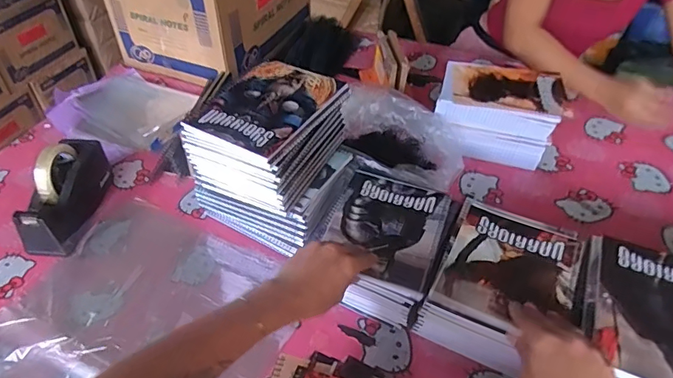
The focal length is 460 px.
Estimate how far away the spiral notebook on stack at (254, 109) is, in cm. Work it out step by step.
Edge pixels: (183, 130), (348, 88)
True span ≈ 24.2 cm
Span in pixels = √((348 - 183)² + (130 - 88)²) = 170 px
Depth = focal length × true span / span in pixels = 460 × 24.2 / 170 = 65.5 cm
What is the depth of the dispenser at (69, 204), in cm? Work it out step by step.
Edge pixels: (87, 139), (40, 254)
True span ≈ 21.0 cm
Span in pixels = √((87 - 40)² + (254 - 139)²) = 124 px
Depth = focal length × true span / span in pixels = 460 × 21.0 / 124 = 77.9 cm
